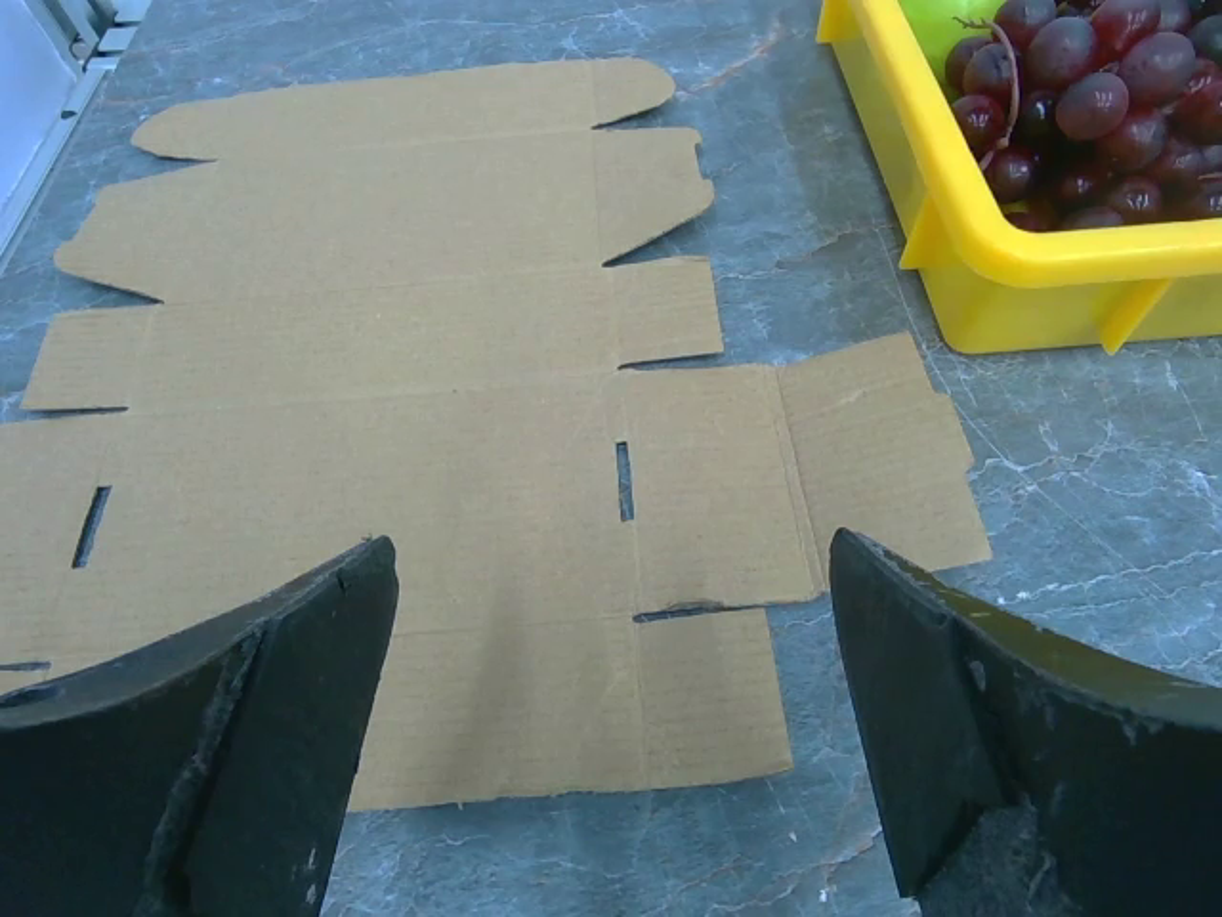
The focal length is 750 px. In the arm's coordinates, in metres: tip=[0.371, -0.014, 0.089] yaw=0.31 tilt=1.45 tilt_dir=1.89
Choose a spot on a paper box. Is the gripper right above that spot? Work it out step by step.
Paper box: pixel (421, 383)
Where the gripper would land: (629, 675)
Error right in the picture ≈ -0.073 m
Error up in the picture ≈ 0.105 m
Picture right, in the arm's axes = (cos(yaw), sin(yaw)) = (cos(0.31), sin(0.31)) = (0.952, 0.305)
Picture up, in the arm's axes = (-sin(yaw), cos(yaw)) = (-0.305, 0.952)
Move = error right × picture right + error up × picture up = -0.073 × (0.952, 0.305) + 0.105 × (-0.305, 0.952) = (-0.102, 0.078) m
New position = tip + move = (0.371, -0.014) + (-0.102, 0.078) = (0.269, 0.064) m
Length of the move = √((-0.102)² + 0.078²) = 0.128 m
Lined up (within 0.02 m)? 0.128 ≥ 0.02, so no
